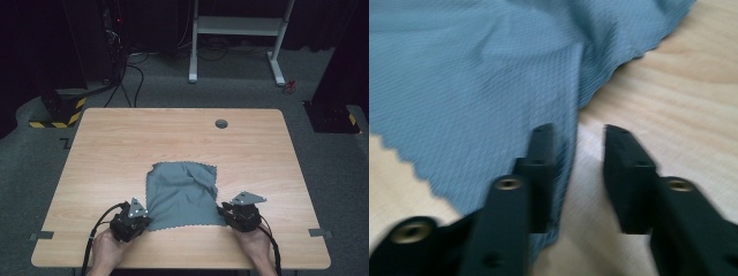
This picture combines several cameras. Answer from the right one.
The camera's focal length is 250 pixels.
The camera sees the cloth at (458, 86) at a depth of 12.5 centimetres.
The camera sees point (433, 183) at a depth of 10.5 centimetres.
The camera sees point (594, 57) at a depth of 13.3 centimetres.
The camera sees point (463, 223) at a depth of 6.4 centimetres.
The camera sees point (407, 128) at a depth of 11.3 centimetres.
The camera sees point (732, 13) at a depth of 16.0 centimetres.
